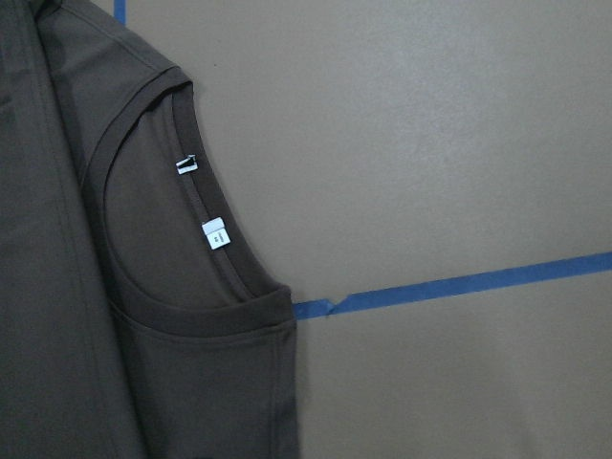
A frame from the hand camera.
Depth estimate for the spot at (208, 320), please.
0.266 m
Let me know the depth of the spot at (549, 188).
0.263 m
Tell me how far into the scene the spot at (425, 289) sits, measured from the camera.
0.256 m
